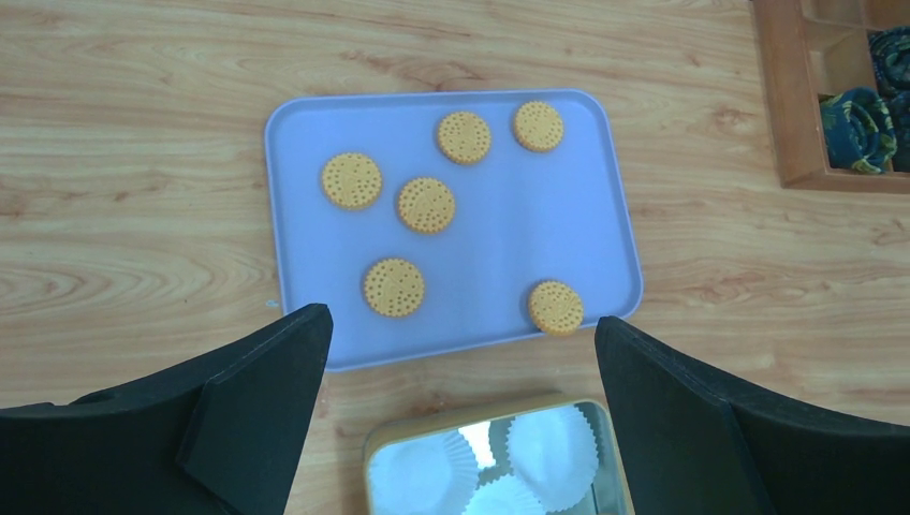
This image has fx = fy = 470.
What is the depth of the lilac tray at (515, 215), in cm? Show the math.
Physical span ≈ 31.3 cm
Opposite edges: (275, 242), (621, 182)
Span in the image = sqrt((621 - 275)^2 + (242 - 182)^2) = 351 px
Distance from the camera = focal length * physical span / span in the image = 470 * 31.3 / 351 = 41.9 cm
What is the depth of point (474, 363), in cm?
38.5
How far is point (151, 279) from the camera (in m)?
0.34
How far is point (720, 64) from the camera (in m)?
0.51
